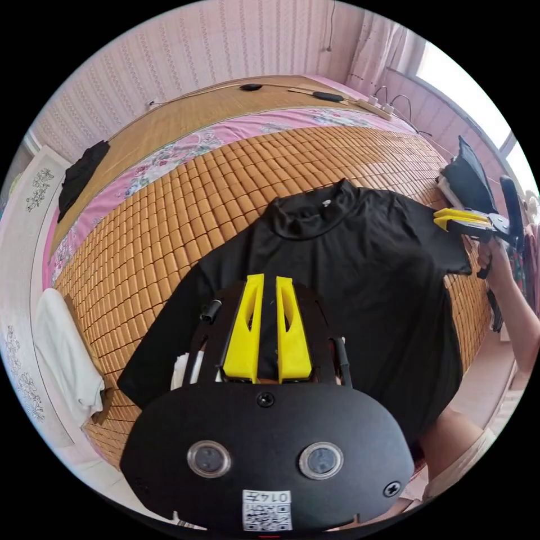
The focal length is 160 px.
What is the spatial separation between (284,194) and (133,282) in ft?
1.24

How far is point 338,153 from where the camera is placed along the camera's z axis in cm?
35.2

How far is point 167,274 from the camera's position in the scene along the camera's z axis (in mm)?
272

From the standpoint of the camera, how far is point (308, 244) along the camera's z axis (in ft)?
0.92

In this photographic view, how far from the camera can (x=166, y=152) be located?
37.4 cm

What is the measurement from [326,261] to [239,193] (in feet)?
0.75

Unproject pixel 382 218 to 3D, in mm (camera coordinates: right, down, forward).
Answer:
(248, -129, 295)

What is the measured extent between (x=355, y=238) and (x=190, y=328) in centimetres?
34.8

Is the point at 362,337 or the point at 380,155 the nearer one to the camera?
the point at 362,337

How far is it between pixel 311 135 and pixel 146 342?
0.69 m

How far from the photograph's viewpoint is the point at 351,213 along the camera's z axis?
0.29m

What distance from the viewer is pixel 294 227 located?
0.912 feet

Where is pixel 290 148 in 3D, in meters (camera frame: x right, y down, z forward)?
(0.048, -0.349, 0.351)

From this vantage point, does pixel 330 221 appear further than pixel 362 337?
Yes

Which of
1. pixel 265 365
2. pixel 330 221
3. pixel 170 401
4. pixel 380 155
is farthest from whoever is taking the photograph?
pixel 380 155

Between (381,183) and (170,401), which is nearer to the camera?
(170,401)

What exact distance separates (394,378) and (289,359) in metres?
0.30

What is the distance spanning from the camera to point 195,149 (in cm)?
36.2

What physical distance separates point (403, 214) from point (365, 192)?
11.6 centimetres

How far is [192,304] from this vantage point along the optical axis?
25.4 cm

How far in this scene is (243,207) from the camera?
300 mm

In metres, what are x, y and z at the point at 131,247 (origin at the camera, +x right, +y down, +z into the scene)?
(-0.340, -0.067, 0.286)

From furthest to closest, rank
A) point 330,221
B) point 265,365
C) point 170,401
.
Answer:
point 330,221 > point 265,365 > point 170,401
